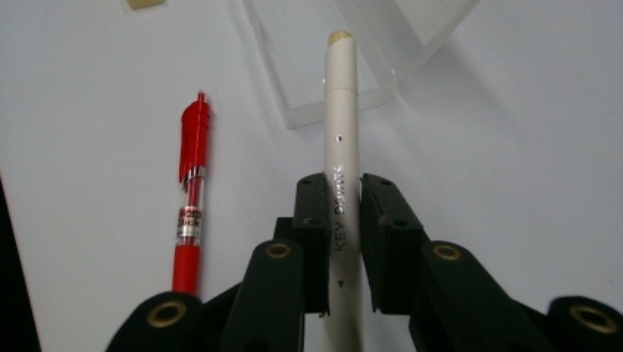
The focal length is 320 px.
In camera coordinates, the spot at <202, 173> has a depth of 17 centimeters.
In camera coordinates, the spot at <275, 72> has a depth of 21 centimeters.
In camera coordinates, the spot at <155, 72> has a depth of 21 centimeters.
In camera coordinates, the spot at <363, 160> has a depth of 19 centimeters.
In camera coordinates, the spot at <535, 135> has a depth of 20 centimeters.
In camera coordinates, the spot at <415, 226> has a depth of 7 centimeters.
